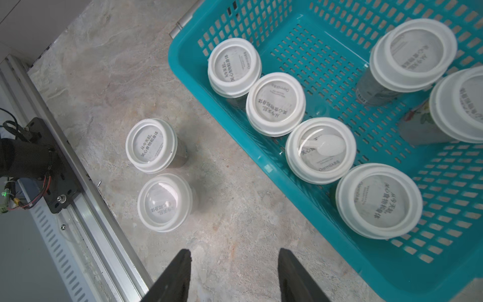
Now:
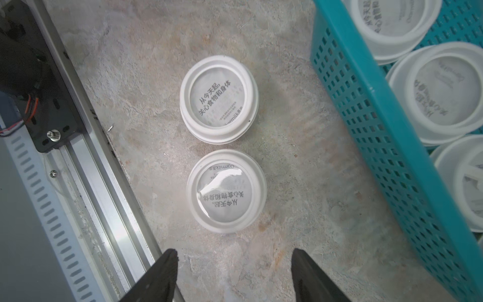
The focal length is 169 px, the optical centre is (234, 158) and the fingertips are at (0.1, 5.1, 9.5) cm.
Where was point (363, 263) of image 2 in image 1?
[299, 236]
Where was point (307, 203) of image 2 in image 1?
[244, 199]
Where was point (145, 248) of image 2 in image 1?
[132, 269]
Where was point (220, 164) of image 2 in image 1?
[156, 184]
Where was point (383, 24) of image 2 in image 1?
[234, 74]
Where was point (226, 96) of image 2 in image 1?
[156, 140]
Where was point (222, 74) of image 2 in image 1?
[151, 129]
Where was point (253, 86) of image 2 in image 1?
[169, 130]
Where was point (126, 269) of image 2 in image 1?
[120, 290]
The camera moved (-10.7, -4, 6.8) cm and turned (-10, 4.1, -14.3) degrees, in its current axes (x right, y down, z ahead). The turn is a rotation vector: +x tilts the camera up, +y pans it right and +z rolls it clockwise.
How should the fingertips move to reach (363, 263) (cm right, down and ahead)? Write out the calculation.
Same point in image 1: (299, 236)
Lens distortion: small
Without the rotation = (299, 236) rotated by (10, -4.1, 14.3) degrees = (266, 212)
Disparity in x = 266 - 363 = -97 px
Pixels from centre = 266 - 234 = 32 px
Depth = (focal length · move right - pixels from centre · move ahead) / disparity = (169 · (-10.7) - 32 · 6.8) / (-97) = (-1808.3 - 217.6) / (-97) = -2025.9 / (-97) = 20.9 cm
Right of the camera ≈ 16.0 cm
Down from the camera ≈ 12.1 cm
From the fingertips = (right, down, depth) - fingertips = (16.0, 12.1, 20.9) - (0.1, 5.1, 9.5) = (15.9, 7.0, 11.4) cm
Between the fingers? no
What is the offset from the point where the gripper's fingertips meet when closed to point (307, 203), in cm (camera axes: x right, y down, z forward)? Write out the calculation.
Same point in image 1: (244, 199)
Lens distortion: small
Without the rotation = (244, 199) rotated by (10, -4.1, 14.3) degrees = (225, 169)
Disparity in x = 225 - 307 = -82 px
Pixels from centre = 225 - 234 = -9 px
Depth = (focal length · move right - pixels from centre · move ahead) / disparity = (169 · (-10.7) - (-9) · 6.8) / (-82) = (-1808.3 - (-61.2)) / (-82) = -1747.1 / (-82) = 21.3 cm
Right of the camera ≈ 9.1 cm
Down from the camera ≈ 5.3 cm
From the fingertips = (right, down, depth) - fingertips = (9.1, 5.3, 21.3) - (0.1, 5.1, 9.5) = (9.0, 0.2, 11.8) cm
Between the fingers? no
